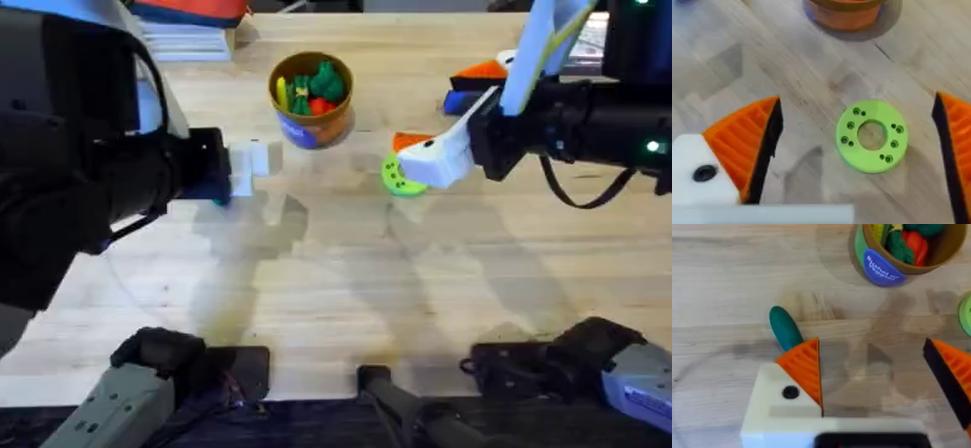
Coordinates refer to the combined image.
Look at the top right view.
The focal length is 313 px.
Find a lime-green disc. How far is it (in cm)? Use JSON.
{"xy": [872, 136], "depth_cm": 39.0}
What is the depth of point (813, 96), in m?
0.404
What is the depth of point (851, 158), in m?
0.365
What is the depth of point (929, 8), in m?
0.456
